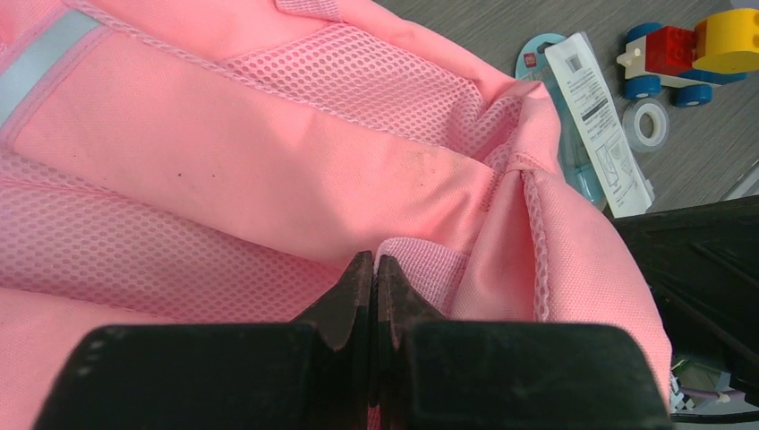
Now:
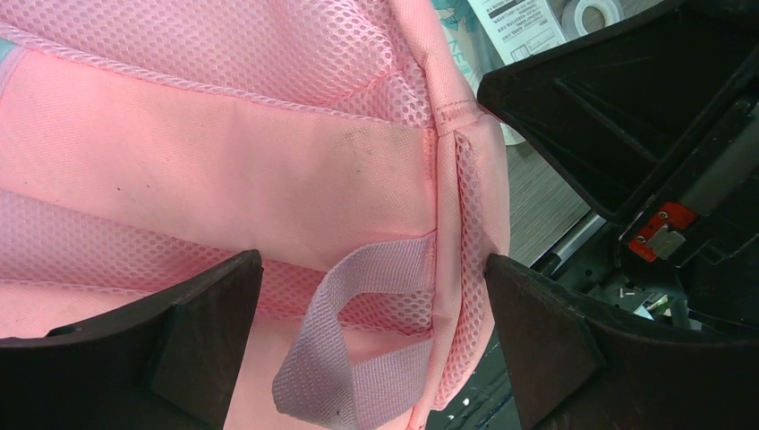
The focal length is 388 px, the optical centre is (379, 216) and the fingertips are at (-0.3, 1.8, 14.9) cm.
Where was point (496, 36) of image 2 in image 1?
[586, 135]
